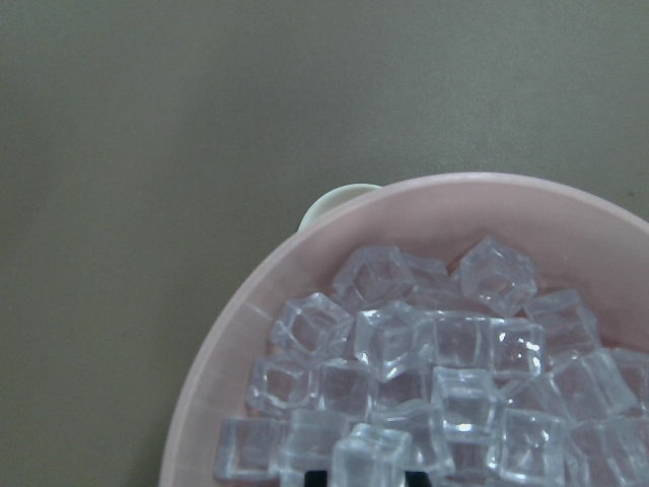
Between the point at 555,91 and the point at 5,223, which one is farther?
the point at 555,91

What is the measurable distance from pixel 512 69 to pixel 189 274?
0.749ft

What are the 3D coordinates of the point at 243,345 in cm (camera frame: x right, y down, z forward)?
(-2.8, 3.5, 16.1)

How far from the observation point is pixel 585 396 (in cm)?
17.7

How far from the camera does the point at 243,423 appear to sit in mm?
162

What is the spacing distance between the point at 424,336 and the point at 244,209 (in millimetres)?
123

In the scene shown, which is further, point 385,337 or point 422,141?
point 422,141

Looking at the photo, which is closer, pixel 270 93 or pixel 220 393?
pixel 220 393

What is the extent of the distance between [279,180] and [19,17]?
0.605ft

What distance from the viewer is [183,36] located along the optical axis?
0.28 meters

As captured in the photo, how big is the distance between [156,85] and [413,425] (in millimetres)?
228

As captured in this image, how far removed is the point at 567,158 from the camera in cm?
27.7

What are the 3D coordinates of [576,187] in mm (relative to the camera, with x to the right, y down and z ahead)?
(146, -32, 273)

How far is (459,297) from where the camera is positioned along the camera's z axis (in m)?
0.19

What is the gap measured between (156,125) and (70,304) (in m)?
0.11

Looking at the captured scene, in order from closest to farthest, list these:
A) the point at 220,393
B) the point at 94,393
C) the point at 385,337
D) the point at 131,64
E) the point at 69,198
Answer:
the point at 220,393 < the point at 385,337 < the point at 94,393 < the point at 69,198 < the point at 131,64

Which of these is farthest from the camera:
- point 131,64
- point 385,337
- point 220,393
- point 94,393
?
point 131,64

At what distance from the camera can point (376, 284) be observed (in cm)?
18.9

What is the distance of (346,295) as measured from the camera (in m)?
0.19

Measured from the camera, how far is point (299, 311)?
7.17 inches

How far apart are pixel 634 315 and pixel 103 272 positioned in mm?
245

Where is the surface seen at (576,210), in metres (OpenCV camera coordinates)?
(0.087, -0.011, 0.163)

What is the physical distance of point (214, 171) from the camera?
0.26m
